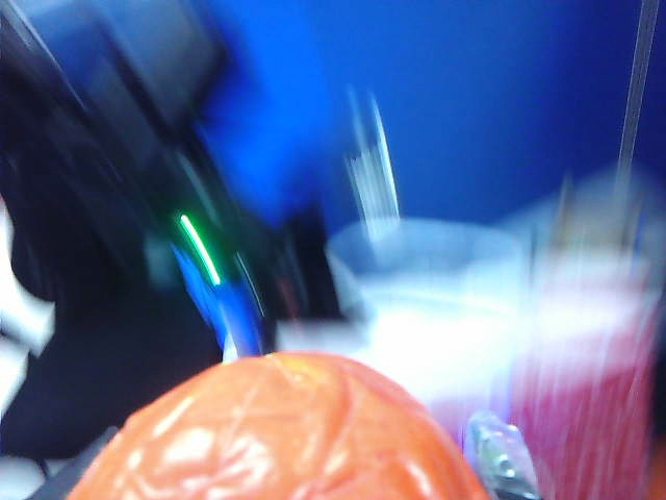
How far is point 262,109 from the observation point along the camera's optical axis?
0.462m

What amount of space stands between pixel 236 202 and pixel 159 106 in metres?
0.065

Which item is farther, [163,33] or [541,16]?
[541,16]

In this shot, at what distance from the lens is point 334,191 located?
1.776 feet

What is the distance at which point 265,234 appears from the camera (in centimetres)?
27.4

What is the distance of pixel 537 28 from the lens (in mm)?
497

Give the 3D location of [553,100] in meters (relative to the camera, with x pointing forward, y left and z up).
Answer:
(0.542, -0.244, 0.168)

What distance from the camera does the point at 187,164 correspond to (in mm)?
245

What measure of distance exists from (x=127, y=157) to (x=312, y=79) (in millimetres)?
265

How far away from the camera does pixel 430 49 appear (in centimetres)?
47.8

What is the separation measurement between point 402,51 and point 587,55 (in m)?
0.205

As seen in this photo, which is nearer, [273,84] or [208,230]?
[208,230]

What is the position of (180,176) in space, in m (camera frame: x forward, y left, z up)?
(0.246, 0.082, 0.037)

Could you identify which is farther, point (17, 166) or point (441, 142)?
point (441, 142)

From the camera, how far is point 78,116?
0.732 feet

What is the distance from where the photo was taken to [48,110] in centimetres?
21.7

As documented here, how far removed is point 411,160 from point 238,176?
7.73 inches

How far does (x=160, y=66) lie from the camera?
0.223 m

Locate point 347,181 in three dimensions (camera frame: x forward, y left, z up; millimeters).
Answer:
(539, -9, 76)

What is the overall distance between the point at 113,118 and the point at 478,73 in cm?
40.2

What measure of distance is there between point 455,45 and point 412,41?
49mm
